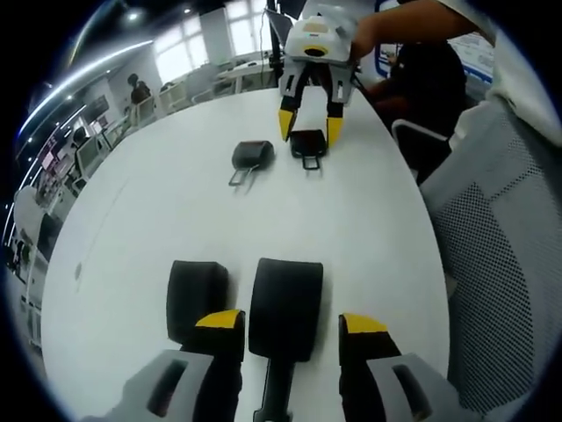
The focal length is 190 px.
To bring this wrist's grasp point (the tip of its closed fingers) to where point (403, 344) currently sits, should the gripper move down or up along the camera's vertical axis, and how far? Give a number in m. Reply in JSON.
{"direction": "down", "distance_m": 0.042}

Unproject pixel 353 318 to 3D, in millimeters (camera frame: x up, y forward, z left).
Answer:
(-52, 92, -36)

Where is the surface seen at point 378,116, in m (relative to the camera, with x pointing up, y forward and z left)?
(0.246, 0.336, -0.199)

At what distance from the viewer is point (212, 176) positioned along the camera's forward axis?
25.1 cm

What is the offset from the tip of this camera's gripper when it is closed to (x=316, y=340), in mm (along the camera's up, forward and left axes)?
(-33, 12, -18)

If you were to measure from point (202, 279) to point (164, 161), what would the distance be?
317 mm

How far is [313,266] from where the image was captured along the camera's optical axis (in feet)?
0.42

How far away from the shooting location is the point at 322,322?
0.14m

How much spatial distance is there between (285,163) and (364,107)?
0.30 meters

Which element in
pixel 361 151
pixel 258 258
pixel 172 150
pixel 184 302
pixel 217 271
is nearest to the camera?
pixel 184 302

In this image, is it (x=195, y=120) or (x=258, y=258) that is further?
(x=195, y=120)

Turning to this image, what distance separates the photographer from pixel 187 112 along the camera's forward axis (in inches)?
20.60

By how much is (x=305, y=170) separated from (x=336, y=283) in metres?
0.15

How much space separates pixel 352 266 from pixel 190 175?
266mm

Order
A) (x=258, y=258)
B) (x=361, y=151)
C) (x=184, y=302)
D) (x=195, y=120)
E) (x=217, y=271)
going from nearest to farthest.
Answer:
(x=184, y=302), (x=217, y=271), (x=258, y=258), (x=361, y=151), (x=195, y=120)

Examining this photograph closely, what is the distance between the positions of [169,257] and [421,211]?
304 mm

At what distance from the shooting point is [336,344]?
0.12 meters

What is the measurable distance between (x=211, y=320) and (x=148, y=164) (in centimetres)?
41.1

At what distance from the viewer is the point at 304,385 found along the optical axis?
0.347ft

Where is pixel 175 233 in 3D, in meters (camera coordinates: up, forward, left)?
(-0.010, 0.199, 0.141)

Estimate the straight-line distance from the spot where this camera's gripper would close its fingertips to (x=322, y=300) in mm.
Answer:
39

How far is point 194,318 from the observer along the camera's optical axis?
0.12 meters

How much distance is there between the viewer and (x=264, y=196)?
21.6 centimetres

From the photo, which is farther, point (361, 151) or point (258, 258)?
point (361, 151)

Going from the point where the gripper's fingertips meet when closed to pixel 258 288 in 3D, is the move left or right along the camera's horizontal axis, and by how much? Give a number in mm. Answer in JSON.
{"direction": "left", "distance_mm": 25}

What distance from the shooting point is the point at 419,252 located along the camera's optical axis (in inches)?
6.24

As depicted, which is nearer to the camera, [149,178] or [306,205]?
[306,205]
